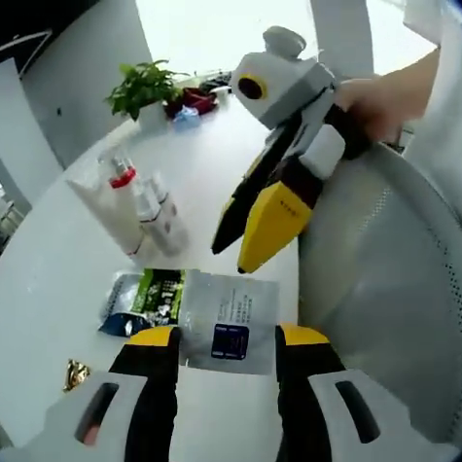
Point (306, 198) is 17 centimetres above the tabletop.
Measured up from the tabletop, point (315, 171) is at 18 centimetres.
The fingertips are 11 centimetres off the tabletop.
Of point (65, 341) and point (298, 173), point (298, 173) is higher.
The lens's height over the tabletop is 24 centimetres.
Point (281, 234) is 16 centimetres above the tabletop.
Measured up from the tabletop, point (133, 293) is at 0 centimetres.
